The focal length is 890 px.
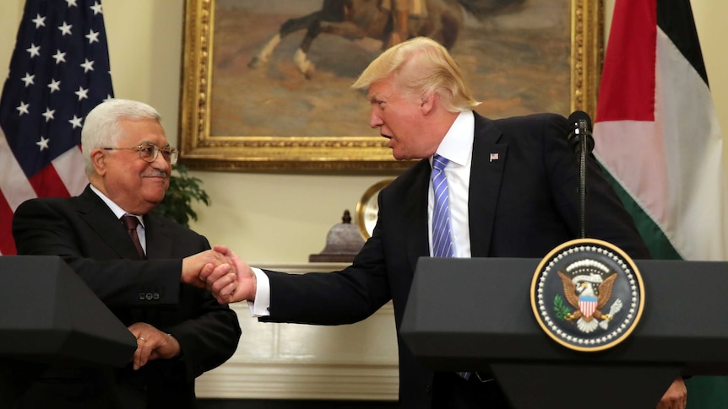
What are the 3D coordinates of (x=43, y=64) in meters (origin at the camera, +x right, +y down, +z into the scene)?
(-1.93, -0.84, 5.34)

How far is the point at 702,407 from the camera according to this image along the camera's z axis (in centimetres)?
430

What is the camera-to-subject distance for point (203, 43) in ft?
19.9

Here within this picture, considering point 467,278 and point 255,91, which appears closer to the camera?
point 467,278

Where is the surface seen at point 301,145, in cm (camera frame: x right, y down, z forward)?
(-42, -40, 592)

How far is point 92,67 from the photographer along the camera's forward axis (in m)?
5.36

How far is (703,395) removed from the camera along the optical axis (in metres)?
4.32

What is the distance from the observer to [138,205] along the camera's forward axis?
3297 millimetres

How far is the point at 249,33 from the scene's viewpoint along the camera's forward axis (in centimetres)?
608

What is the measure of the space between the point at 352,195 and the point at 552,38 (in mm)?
1721

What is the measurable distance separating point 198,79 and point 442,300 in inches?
179

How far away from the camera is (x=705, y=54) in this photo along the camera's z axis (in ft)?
18.8

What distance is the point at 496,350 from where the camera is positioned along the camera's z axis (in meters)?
1.74

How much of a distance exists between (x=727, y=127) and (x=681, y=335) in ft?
14.4

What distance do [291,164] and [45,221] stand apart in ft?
9.51

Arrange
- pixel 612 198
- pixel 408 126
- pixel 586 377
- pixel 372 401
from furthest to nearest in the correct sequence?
pixel 372 401
pixel 408 126
pixel 612 198
pixel 586 377

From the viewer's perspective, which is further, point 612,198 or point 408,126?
point 408,126

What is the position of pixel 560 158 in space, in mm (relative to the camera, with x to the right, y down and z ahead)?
(596, -141, 2691)

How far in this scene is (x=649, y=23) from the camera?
15.3ft

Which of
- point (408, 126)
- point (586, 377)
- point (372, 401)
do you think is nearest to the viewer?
point (586, 377)

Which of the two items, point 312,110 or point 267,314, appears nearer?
point 267,314

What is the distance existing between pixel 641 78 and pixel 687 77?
23 centimetres

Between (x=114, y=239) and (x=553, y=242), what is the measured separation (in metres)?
1.54
